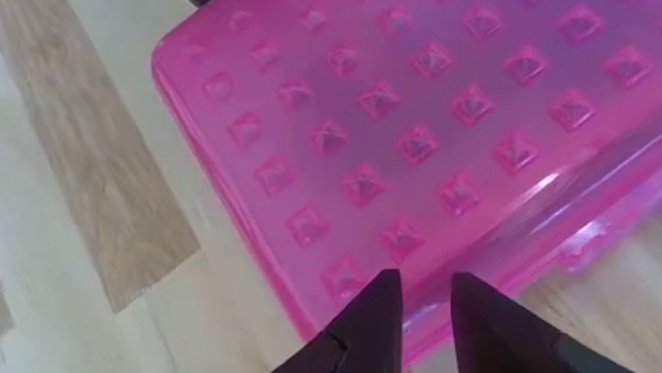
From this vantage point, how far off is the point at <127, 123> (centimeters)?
22.4 cm
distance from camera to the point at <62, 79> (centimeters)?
24.5 cm
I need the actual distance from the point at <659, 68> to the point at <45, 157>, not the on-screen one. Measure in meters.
0.242 m
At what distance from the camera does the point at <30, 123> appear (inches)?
9.5 in
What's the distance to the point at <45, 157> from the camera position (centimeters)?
23.3 cm
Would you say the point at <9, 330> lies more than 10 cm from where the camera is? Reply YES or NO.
YES
